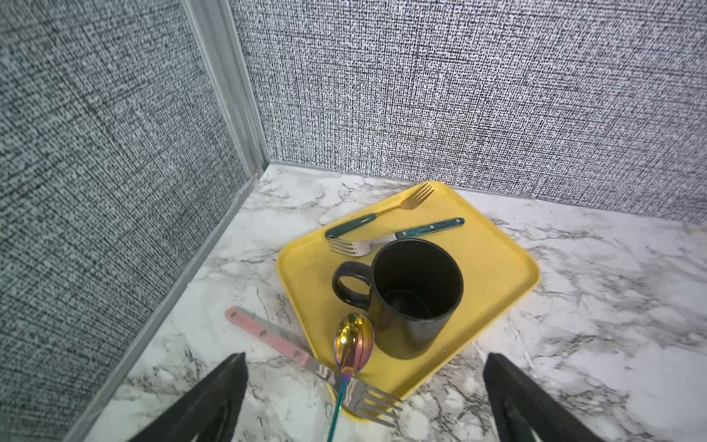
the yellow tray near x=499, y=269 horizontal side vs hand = right
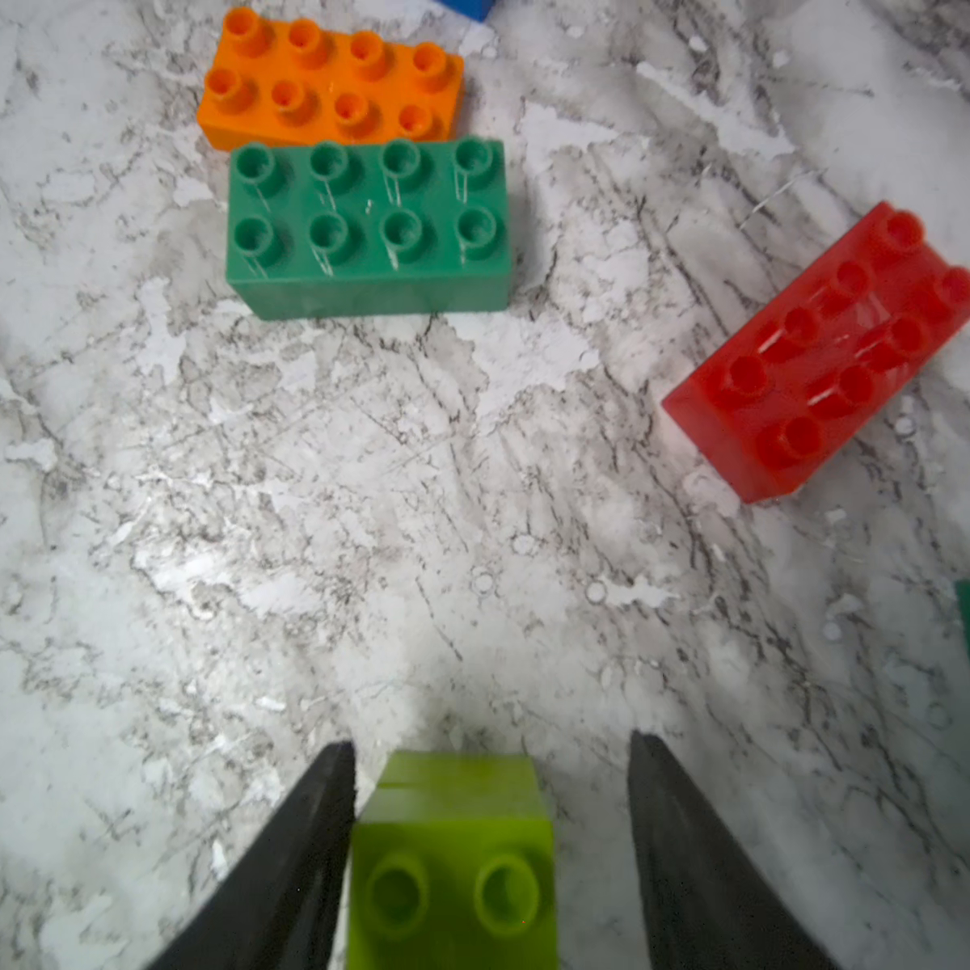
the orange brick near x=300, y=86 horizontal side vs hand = left
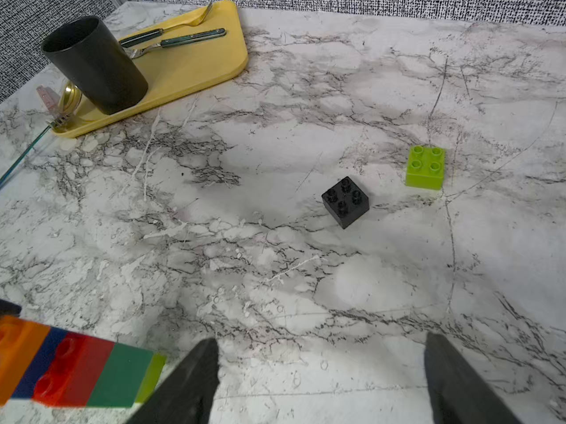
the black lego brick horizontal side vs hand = right
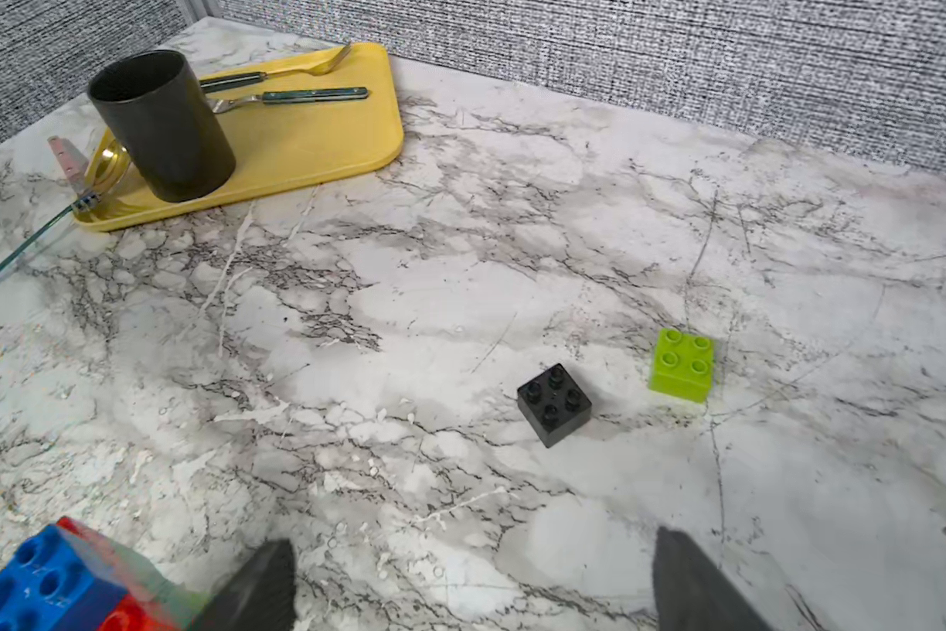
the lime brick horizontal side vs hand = right
